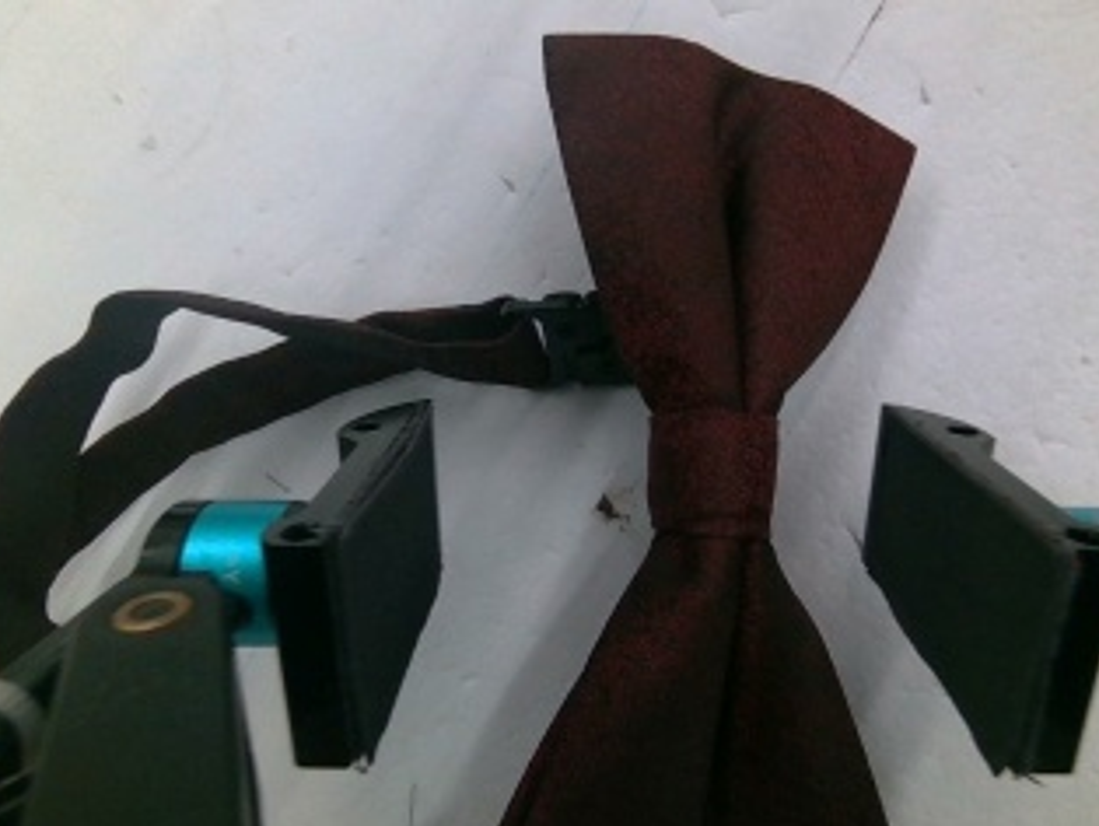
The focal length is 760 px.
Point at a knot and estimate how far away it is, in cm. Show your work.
Position in the image: (712, 446)
Edge pixels: (652, 474), (775, 474)
Size in pixels = 775 - 652 = 123 px
True size: about 1.3 cm
Distance = focal length * true size / size in pixels = 760 * 1.3 / 123 = 8.0 cm
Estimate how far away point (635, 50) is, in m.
0.09
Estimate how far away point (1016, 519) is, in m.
0.06
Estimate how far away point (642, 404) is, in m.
0.12
